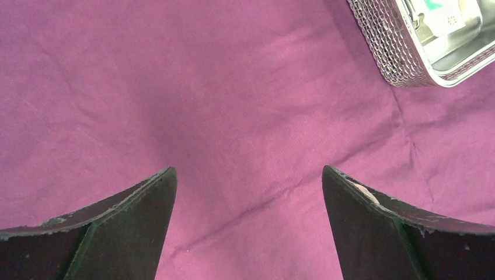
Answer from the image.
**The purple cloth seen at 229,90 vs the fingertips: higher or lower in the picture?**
Higher

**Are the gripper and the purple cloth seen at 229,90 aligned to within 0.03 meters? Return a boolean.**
False

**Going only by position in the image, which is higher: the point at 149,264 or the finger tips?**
The finger tips

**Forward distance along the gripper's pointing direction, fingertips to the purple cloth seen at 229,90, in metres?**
0.128 meters

